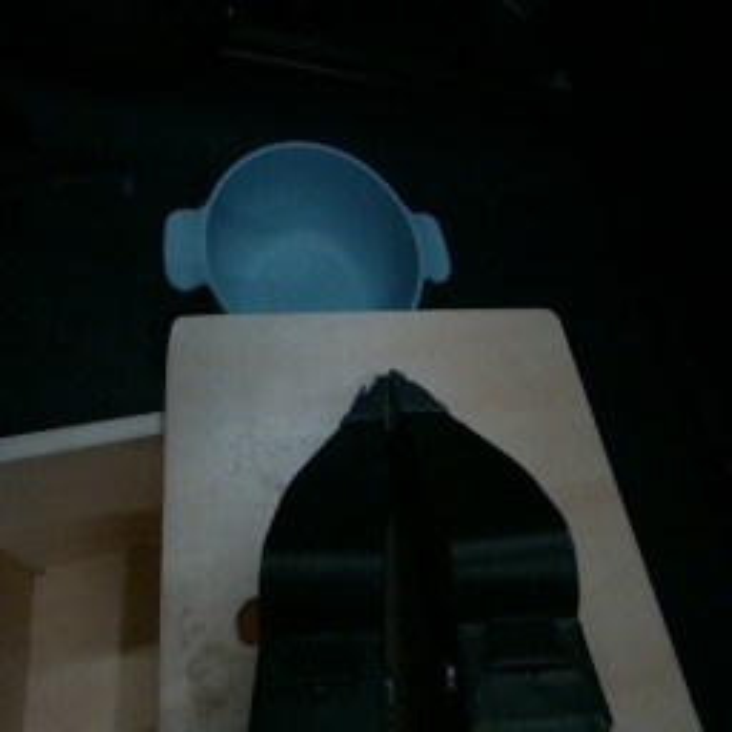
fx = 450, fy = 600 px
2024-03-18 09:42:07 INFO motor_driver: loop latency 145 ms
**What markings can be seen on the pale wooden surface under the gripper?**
It has dark smudges and scuffs on its left side.

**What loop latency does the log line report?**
145 ms

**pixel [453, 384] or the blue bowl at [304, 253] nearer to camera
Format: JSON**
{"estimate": "pixel [453, 384]"}

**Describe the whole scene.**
The view is dark, with a black gripper pointing forward over a light wooden board or box top. Behind the wood is a blue bowl with a handle on each side, and at the lower left is an open wooden compartment that looks like a drawer. The surface around them is very dark.

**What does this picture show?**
A closed black gripper is held over a pale wooden surface, with a blue two-handled bowl just beyond it in a dimly lit space.

